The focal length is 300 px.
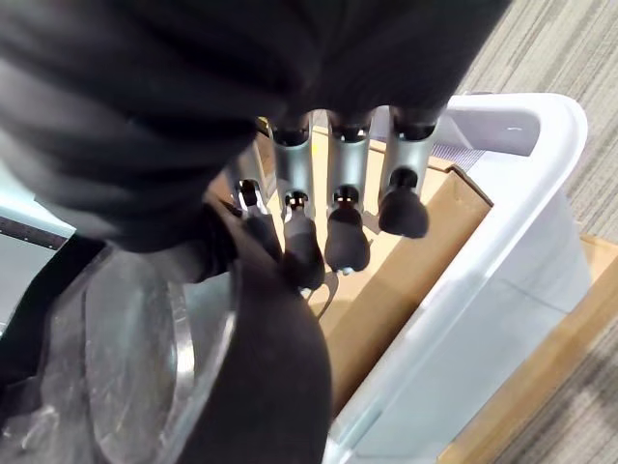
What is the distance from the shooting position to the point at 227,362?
86 mm

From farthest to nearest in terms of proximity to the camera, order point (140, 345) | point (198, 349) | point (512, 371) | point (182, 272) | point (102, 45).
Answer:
point (512, 371) > point (140, 345) > point (198, 349) > point (182, 272) > point (102, 45)

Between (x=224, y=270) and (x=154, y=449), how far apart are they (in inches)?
5.05

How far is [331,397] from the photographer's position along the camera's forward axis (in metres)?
0.121

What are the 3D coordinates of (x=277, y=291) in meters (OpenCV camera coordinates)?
(-0.005, 0.015, 0.105)

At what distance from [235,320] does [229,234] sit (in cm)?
2.5

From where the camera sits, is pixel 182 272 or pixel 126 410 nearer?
pixel 182 272

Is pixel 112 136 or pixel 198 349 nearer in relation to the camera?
pixel 112 136

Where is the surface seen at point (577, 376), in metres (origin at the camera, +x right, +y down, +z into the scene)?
(0.533, 0.239, 0.566)

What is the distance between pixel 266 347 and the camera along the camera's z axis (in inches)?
3.82

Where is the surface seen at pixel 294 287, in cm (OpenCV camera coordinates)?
(0.0, 1.4, 11.2)

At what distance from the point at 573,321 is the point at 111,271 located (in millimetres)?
626

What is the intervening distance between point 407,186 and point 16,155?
0.377ft

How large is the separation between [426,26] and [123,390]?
0.724 feet

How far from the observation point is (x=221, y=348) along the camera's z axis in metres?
0.086

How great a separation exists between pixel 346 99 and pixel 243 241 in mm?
50

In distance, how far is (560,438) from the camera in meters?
0.552

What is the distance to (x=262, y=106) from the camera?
0.064 m

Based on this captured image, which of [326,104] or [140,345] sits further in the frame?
[140,345]

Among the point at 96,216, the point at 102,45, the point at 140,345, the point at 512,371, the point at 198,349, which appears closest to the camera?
the point at 102,45

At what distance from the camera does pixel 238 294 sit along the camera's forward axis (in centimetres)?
9.0

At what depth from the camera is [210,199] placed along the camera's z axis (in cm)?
9.4

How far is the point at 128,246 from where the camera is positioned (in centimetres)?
8.0
